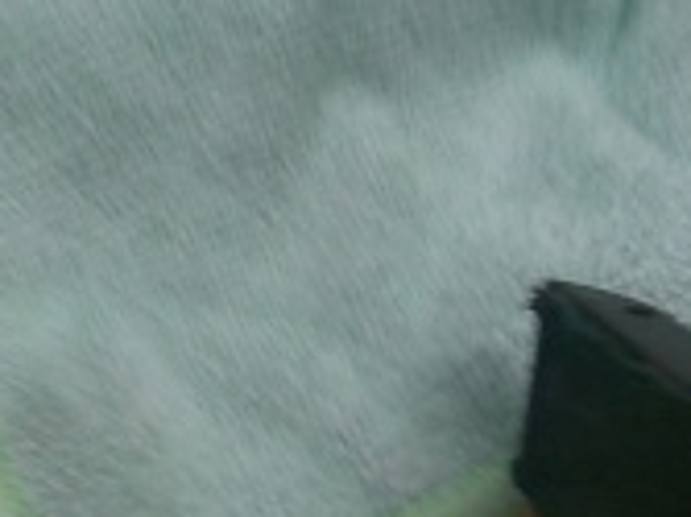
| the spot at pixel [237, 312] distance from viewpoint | 0.123 m |
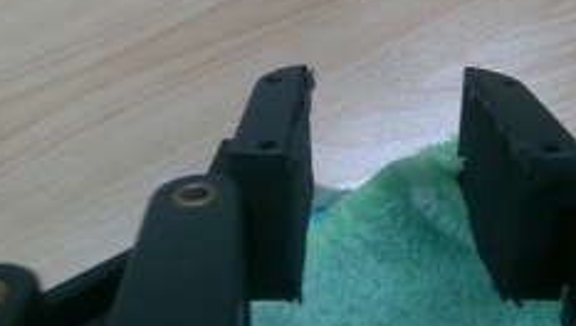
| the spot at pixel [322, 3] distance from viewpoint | 0.175 m |
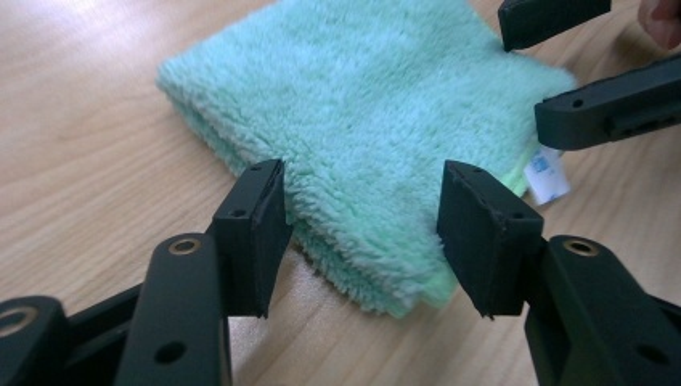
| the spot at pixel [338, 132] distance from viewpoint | 0.109 m |
